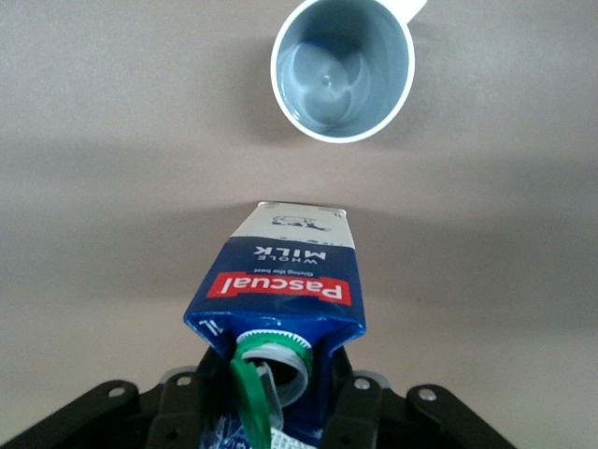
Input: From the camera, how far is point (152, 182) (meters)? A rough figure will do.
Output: Approximately 0.32m.
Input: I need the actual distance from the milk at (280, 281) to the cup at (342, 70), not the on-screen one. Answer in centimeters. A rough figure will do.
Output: Approximately 21cm.
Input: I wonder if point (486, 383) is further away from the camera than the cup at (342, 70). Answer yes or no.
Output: Yes.
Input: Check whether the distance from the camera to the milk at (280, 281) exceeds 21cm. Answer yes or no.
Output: No.
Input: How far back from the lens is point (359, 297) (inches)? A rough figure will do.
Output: Approximately 6in.
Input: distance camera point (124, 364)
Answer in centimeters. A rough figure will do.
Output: Approximately 37cm.
